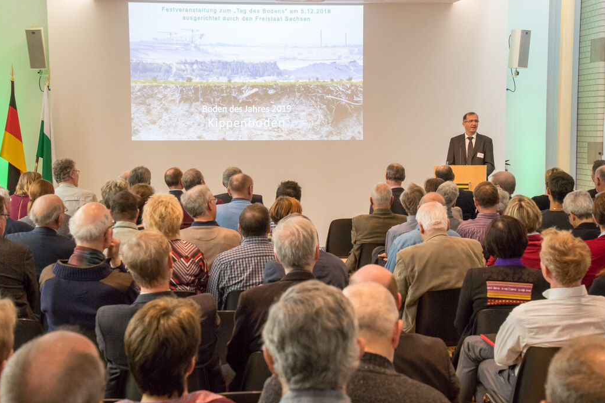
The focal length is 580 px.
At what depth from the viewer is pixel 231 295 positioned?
311 cm

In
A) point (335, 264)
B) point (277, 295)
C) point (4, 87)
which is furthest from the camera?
point (4, 87)

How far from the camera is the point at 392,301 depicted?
1727mm

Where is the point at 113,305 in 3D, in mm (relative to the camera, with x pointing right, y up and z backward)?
(-742, -410, -2262)

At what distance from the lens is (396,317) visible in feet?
5.64

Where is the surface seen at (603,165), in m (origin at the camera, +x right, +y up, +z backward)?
(2.96, 0.35, -5.73)

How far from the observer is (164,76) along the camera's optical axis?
837 cm

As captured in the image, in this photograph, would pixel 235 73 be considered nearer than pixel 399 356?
No

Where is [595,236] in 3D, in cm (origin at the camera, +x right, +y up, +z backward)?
(199, -24, -395)

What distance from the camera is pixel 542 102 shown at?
9.04 m

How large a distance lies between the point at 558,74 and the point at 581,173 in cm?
157

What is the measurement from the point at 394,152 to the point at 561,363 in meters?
7.75

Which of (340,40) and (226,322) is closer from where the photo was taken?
(226,322)

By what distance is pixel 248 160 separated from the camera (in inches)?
341

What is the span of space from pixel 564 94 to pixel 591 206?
18.1 ft

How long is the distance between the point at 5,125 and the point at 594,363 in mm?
8148

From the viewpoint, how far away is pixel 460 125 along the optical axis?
893 centimetres

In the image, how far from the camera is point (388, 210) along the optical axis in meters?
4.92

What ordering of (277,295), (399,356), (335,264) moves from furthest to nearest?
1. (335,264)
2. (277,295)
3. (399,356)

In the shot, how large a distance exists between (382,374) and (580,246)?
54.1 inches

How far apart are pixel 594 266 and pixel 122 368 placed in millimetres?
2737

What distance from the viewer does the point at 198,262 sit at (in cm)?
340

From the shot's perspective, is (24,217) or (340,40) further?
(340,40)
